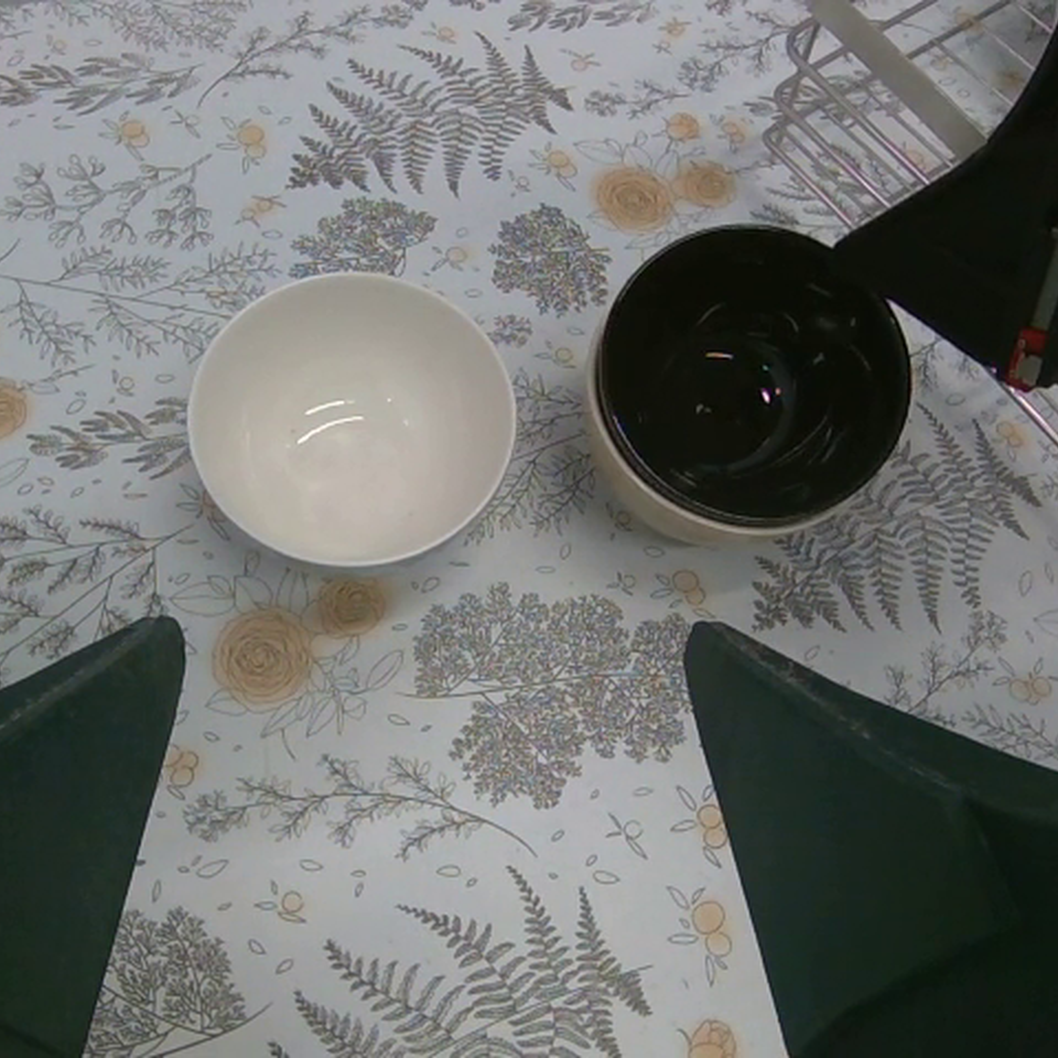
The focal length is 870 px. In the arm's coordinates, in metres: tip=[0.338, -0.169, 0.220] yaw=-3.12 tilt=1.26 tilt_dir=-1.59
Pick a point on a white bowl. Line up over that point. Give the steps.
White bowl: at (347, 419)
Where the gripper would land: (384, 775)
Offset right in the picture ≈ -0.020 m
Offset up in the picture ≈ 0.139 m
Picture right, in the arm's axes = (cos(yaw), sin(yaw)) = (cos(-3.12), sin(-3.12)) = (-1.000, -0.022)
Picture up, in the arm's axes = (-sin(yaw), cos(yaw)) = (0.022, -1.000)
Move = offset right × picture right + offset up × picture up = -0.020 × (-1.000, -0.022) + 0.139 × (0.022, -1.000) = (0.023, -0.139) m
Target = tip + move = (0.338, -0.169) + (0.023, -0.139) = (0.361, -0.308) m
Length of the move = √(0.023² + (-0.139)²) = 0.141 m
Lined up to begin with (within 0.02 m)? 0.141 ≥ 0.02, so no
